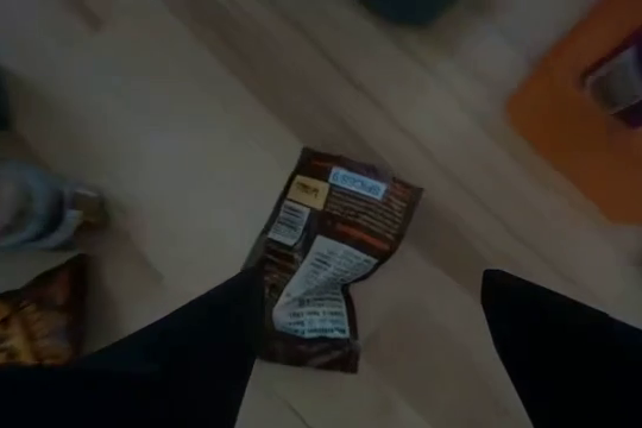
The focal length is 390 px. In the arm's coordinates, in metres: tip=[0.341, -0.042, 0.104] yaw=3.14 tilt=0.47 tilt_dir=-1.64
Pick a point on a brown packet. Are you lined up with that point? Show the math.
Brown packet: at (321, 262)
Where the gripper would land: (357, 271)
Gap right in the image ≈ -0.019 m
Gap up in the image ≈ 0.005 m
Image right, in the arm's axes = (cos(yaw), sin(yaw)) = (cos(3.14), sin(3.14)) = (-1.000, 0.002)
Image up, in the arm's axes = (-sin(yaw), cos(yaw)) = (-0.002, -1.000)
Move = gap right × image right + gap up × image up = -0.019 × (-1.000, 0.002) + 0.005 × (-0.002, -1.000) = (0.019, -0.005) m
New position = tip + move = (0.341, -0.042) + (0.019, -0.005) = (0.360, -0.047) m
Distance to move = √(0.019² + (-0.005)²) = 0.01965 m
Lined up (within 0.02 m)? 0.01965 < 0.02, so yes
